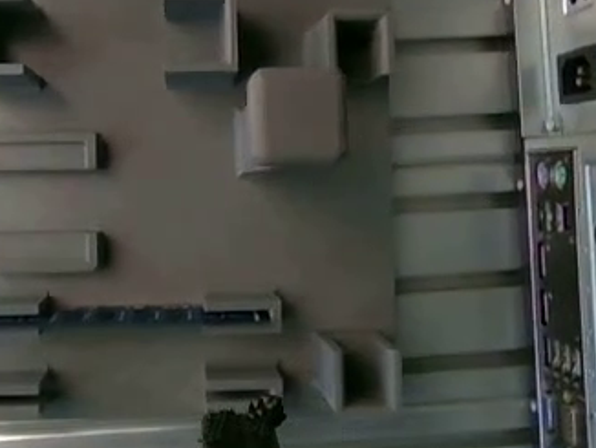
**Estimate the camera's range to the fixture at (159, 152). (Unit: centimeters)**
~34.4 centimeters

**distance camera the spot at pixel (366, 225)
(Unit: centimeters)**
~36.5 centimeters

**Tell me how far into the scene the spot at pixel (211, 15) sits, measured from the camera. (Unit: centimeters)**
~33.7 centimeters

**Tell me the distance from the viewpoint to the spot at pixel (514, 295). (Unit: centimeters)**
~38.6 centimeters

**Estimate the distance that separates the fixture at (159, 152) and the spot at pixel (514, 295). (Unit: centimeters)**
~19.1 centimeters

